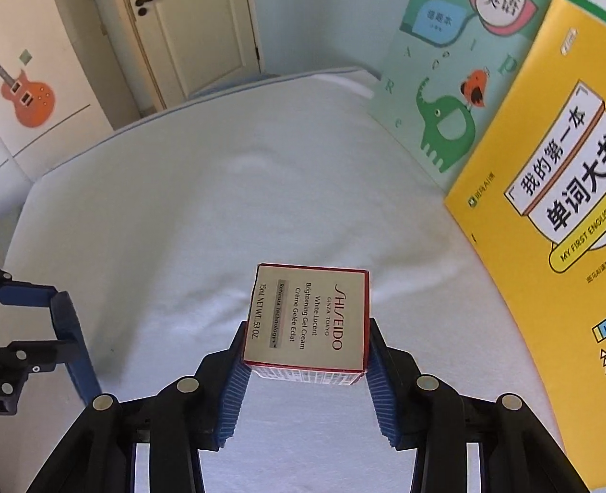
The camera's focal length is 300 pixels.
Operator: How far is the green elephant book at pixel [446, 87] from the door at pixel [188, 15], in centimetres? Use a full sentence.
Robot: The green elephant book at pixel [446, 87] and the door at pixel [188, 15] sit about 175.9 centimetres from each other.
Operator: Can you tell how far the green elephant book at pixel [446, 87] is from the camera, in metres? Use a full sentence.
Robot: Looking through the camera, the green elephant book at pixel [446, 87] is about 0.243 metres away.
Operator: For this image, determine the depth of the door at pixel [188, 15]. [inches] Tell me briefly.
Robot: The door at pixel [188, 15] sits 48.8 inches from the camera.
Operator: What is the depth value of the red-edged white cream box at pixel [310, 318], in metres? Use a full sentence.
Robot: The range from the camera to the red-edged white cream box at pixel [310, 318] is 0.104 metres.
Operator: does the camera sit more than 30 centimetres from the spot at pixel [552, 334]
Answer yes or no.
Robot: no
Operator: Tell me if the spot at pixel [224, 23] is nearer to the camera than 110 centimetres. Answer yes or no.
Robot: no
